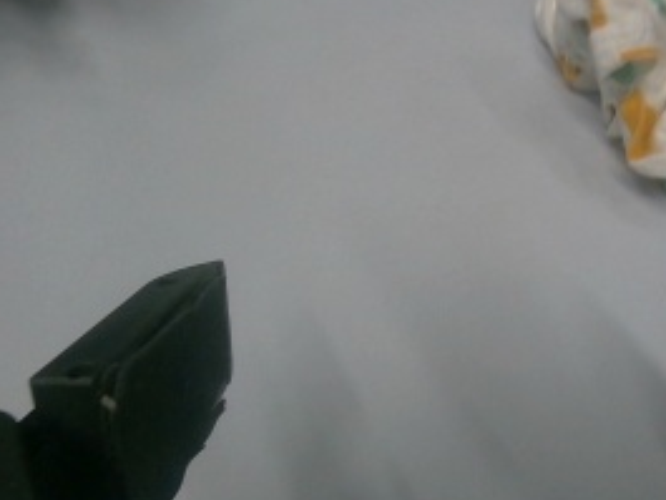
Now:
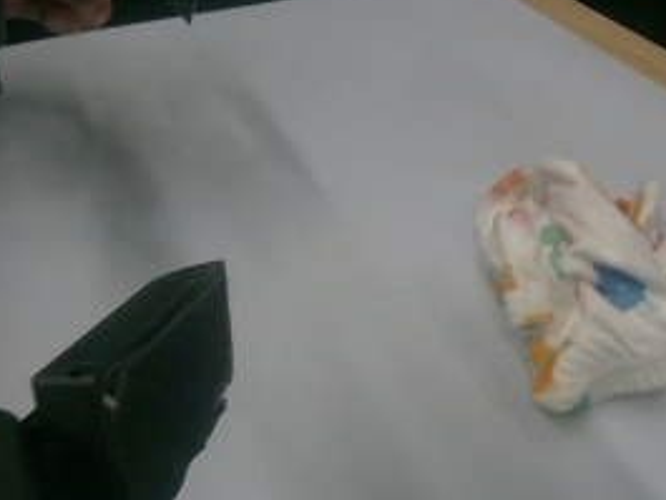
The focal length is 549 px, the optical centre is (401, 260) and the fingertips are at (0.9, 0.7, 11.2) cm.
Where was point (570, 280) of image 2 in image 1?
out of view
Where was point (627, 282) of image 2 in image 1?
out of view
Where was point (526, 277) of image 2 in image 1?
[620, 6]
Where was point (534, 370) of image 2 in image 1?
[628, 137]
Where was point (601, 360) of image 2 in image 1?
out of view
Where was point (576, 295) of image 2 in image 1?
out of view
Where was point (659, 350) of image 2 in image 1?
out of view
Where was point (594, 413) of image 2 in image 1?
out of view
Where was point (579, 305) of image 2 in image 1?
out of view
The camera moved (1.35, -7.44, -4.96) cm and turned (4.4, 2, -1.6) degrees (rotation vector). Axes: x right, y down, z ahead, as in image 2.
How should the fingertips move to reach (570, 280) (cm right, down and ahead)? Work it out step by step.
Same point in image 1: out of view, so can't triangulate
Depth: about 24.2 cm
Right of the camera = (x - centre x) * depth / focal length = (570 - 401) * 24.2 / 549 = 7.4 cm
Down from the camera = (y - centre y) * depth / focal length = (280 - 260) * 24.2 / 549 = 0.9 cm
From the fingertips = (right, down, depth) - fingertips = (7.4, 0.9, 24.2) - (0.9, 0.7, 11.2) = (6.5, 0.2, 13.0) cm
Between the fingers? no
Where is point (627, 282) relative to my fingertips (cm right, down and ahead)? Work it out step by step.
Same point in image 1: out of view, so can't triangulate
Depth: about 24.4 cm
Right of the camera = (x - centre x) * depth / focal length = (627 - 401) * 24.4 / 549 = 10.0 cm
Down from the camera = (y - centre y) * depth / focal length = (282 - 260) * 24.4 / 549 = 1.0 cm
From the fingertips = (right, down, depth) - fingertips = (10.0, 1.0, 24.4) - (0.9, 0.7, 11.2) = (9.1, 0.3, 13.2) cm
Between the fingers? no
